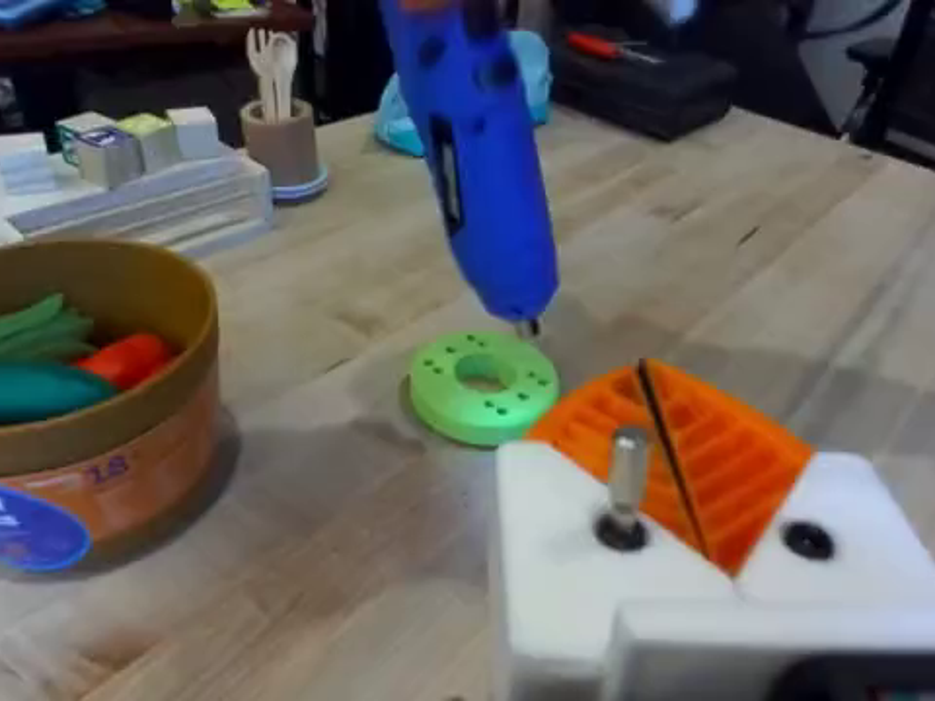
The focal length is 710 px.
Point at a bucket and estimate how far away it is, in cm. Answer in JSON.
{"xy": [63, 489], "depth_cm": 27.1}
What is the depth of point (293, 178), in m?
0.595
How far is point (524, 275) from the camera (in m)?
0.302
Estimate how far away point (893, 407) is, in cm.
46.0
